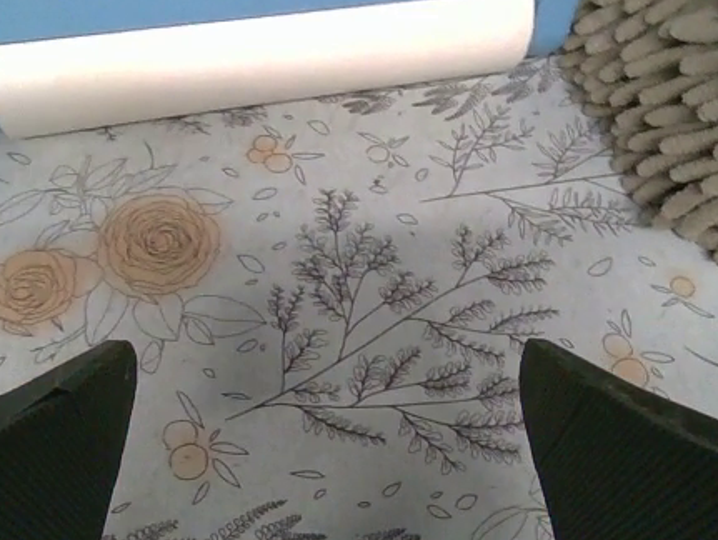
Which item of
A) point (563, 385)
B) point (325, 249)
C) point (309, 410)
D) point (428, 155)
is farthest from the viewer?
point (428, 155)

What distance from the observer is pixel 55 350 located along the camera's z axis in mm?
179

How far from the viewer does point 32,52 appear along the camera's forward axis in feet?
0.597

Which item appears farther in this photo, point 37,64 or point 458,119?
point 458,119

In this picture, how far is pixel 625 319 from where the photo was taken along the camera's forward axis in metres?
0.210

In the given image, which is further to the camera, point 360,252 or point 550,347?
point 360,252

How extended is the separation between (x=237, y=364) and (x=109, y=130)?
0.095 metres

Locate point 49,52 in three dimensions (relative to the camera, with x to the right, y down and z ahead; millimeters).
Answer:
(-90, -63, 183)

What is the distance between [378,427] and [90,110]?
131 mm

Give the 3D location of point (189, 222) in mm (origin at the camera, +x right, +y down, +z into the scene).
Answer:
(-54, -15, 203)

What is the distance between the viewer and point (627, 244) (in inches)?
8.77

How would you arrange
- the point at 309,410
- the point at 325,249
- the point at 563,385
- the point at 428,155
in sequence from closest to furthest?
1. the point at 563,385
2. the point at 309,410
3. the point at 325,249
4. the point at 428,155

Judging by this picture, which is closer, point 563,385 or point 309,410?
point 563,385

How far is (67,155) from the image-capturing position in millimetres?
209

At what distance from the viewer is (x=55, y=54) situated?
0.603ft

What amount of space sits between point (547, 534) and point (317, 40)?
159mm

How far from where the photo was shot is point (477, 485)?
17.8 cm

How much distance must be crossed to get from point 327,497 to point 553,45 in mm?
177

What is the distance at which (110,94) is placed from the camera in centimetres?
19.6

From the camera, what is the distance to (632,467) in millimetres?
95

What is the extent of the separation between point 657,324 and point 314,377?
112 millimetres

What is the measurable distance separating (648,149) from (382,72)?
0.302 ft

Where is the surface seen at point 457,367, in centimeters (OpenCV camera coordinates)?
(2.9, 2.9, 19.4)
